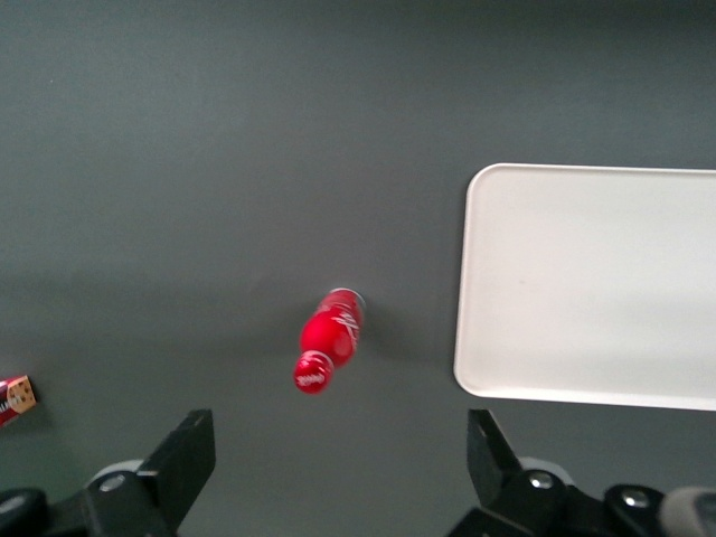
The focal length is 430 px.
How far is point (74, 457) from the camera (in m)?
0.56
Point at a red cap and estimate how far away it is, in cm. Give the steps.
Pixel: (311, 374)
Endpoints: (306, 393), (320, 352)
Size in the image = sqrt((320 - 306)^2 + (393 - 352)^2) = 43 px
Real size ≈ 3.0 cm
Depth = focal length * real size / size in the image = 430 * 3.0 / 43 = 30.0 cm
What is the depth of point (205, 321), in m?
0.52
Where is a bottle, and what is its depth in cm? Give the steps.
Pixel: (331, 330)
Endpoints: (304, 325), (351, 356)
Size in the image = sqrt((351 - 304)^2 + (356 - 325)^2) = 56 px
Real size ≈ 4.9 cm
Depth = focal length * real size / size in the image = 430 * 4.9 / 56 = 37.6 cm
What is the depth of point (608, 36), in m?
0.43
